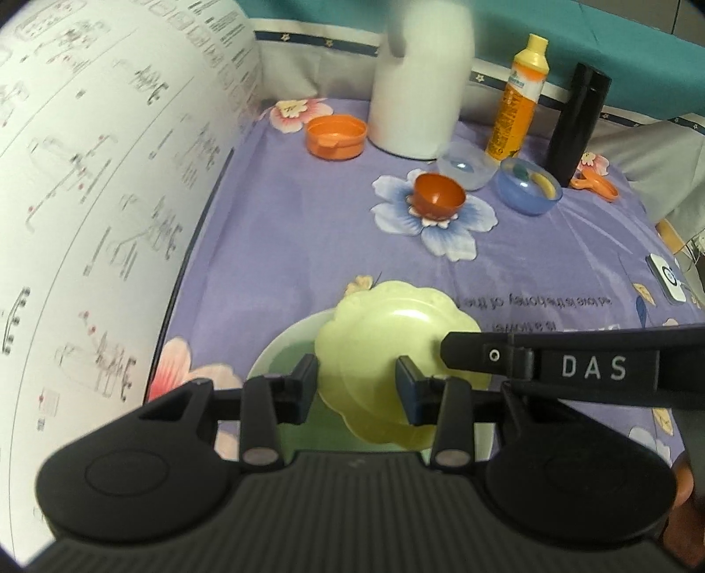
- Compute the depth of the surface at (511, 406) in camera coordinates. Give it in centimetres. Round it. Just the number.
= 8
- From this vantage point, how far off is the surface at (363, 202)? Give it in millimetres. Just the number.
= 401
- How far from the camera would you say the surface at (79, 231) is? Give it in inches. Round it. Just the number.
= 8
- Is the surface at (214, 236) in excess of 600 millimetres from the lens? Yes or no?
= No.
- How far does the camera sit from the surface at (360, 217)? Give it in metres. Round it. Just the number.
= 0.38
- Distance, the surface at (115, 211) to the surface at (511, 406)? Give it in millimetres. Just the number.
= 327
